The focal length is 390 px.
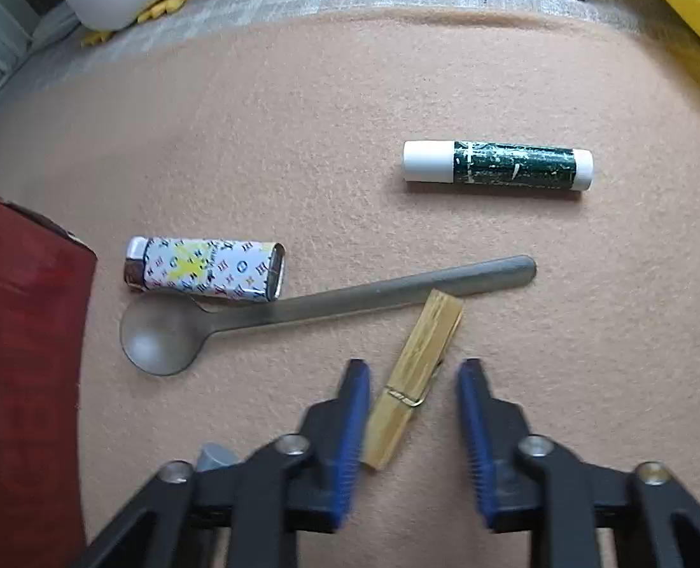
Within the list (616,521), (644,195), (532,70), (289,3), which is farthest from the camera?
(289,3)

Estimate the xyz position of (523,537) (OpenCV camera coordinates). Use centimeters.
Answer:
(5.5, 8.8, 10.5)

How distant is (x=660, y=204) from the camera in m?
0.119

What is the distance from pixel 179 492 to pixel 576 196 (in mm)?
157

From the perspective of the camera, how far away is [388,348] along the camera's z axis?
0.134 metres

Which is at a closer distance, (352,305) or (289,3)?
(352,305)

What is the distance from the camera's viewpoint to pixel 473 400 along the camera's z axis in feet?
0.325

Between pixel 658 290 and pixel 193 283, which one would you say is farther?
pixel 193 283

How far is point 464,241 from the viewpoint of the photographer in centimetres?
13.7

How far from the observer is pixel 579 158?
4.65 inches

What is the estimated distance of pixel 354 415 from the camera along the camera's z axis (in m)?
0.098

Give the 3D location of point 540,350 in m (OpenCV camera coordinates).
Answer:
(0.064, 0.023, 0.120)

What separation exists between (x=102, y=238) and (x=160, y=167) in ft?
0.170

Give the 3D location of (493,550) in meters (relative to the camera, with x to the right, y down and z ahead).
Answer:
(0.045, 0.093, 0.106)

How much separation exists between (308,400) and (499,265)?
0.083 metres

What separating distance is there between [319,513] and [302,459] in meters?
0.013

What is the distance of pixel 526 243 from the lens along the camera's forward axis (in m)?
0.131

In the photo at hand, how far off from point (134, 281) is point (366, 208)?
0.111 m

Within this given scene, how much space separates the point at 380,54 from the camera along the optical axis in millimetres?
173

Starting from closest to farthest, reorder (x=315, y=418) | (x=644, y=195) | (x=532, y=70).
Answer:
(x=315, y=418) < (x=644, y=195) < (x=532, y=70)

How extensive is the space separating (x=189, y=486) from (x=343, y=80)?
17.6 centimetres

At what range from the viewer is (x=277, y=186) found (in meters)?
0.164
